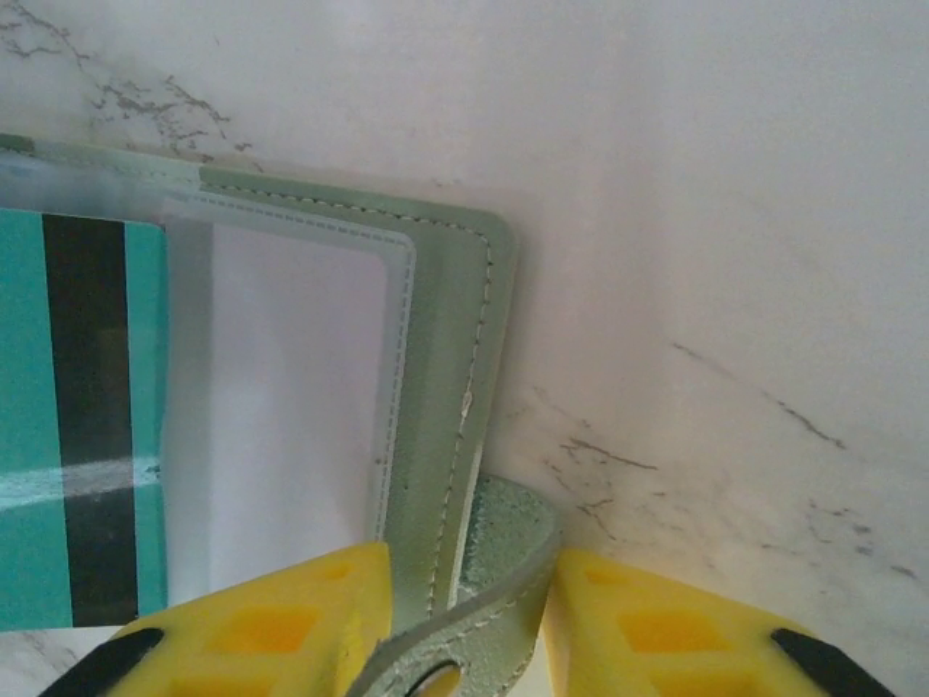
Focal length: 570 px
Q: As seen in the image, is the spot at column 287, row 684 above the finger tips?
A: No.
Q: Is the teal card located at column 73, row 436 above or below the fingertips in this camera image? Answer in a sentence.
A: In the camera image, the teal card located at column 73, row 436 is above the fingertips.
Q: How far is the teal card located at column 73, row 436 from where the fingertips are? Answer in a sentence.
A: The distance from the fingertips to the teal card located at column 73, row 436 is 8.2 cm.
